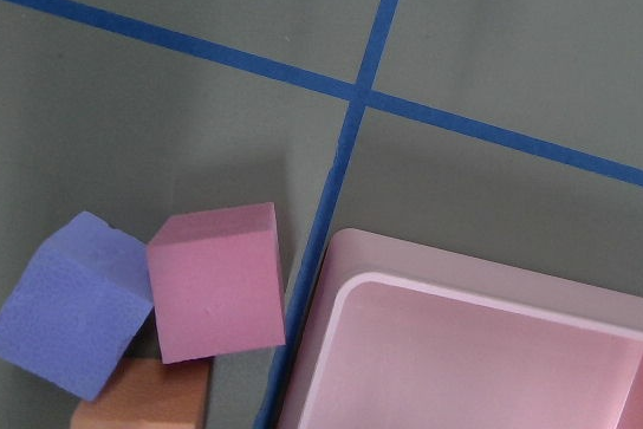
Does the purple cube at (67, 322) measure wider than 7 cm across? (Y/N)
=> N
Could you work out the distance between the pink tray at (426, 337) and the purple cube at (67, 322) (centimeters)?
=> approximately 20.3 cm
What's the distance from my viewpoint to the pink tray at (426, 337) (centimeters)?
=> approximately 34.0 cm
